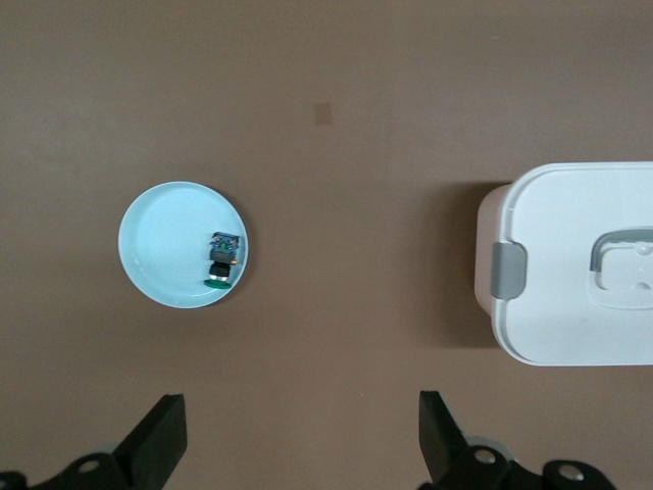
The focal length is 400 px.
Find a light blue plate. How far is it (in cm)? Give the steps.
Pixel: (170, 222)
Opposite edges: (118, 245), (247, 245)
Span in the image = 247 - 118 = 129 px
True span ≈ 18.4 cm
Distance = focal length · true span / span in the image = 400 · 18.4 / 129 = 57.1 cm
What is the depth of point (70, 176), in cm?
56.4
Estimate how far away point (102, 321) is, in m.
0.598
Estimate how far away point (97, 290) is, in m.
0.590
